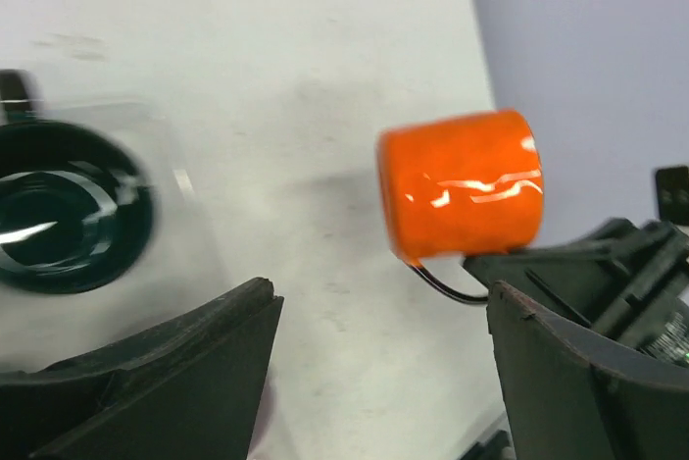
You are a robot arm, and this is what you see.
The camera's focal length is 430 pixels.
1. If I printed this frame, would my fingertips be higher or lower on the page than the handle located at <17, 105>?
Lower.
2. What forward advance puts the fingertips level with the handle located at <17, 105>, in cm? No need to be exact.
10cm.
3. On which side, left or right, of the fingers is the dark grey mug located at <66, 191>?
Left.
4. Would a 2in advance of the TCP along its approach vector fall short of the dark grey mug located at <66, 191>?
Yes.
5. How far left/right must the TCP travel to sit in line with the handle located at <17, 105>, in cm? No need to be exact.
Left by 19cm.
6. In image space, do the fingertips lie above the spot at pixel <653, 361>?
Yes.
